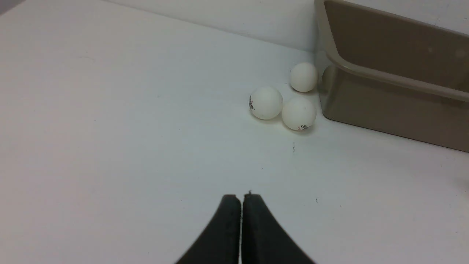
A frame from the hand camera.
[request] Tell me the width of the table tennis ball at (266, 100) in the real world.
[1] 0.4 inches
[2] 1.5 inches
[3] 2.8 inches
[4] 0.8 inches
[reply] 2
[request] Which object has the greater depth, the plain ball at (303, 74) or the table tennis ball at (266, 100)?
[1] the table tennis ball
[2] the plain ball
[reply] 2
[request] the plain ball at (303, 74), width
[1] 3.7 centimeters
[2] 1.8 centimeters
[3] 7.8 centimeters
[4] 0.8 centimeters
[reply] 1
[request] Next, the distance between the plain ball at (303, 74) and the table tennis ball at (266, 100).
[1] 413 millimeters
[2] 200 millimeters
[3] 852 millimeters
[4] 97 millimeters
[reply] 4
